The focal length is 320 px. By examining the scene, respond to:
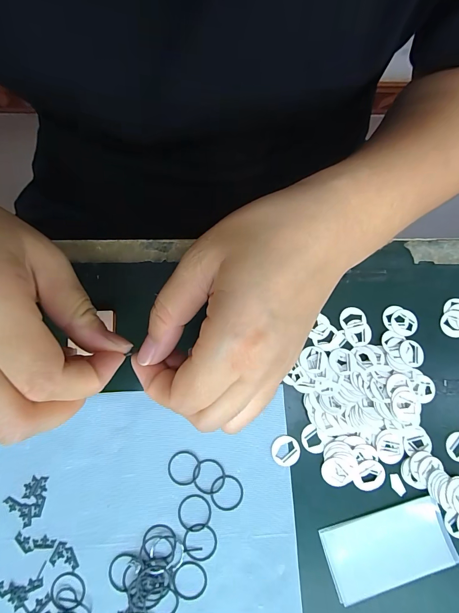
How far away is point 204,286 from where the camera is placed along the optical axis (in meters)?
0.150

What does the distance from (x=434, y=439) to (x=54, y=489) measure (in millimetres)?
244

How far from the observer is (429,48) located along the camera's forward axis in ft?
0.632

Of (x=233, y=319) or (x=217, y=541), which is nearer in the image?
(x=233, y=319)

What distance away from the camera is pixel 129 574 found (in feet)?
0.627

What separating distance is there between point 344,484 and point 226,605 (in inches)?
3.96

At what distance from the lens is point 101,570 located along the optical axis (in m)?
0.192

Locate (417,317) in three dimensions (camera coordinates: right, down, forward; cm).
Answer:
(13.0, 0.7, 22.1)

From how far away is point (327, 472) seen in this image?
20.2 cm

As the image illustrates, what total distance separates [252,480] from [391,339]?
5.13 inches

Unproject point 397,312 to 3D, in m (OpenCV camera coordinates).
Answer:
(0.116, 0.004, 0.221)

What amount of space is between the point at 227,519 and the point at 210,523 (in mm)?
11

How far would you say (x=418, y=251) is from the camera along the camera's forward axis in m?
0.229

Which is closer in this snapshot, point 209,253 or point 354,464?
point 209,253

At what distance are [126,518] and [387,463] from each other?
168 millimetres

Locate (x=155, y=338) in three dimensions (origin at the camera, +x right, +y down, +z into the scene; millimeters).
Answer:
(-36, 16, 157)

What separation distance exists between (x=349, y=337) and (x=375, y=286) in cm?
4.1

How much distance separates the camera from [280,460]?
0.669 feet

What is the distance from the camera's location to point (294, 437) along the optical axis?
207 mm

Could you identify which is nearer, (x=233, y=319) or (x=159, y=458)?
(x=233, y=319)

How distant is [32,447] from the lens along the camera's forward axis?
0.672 feet
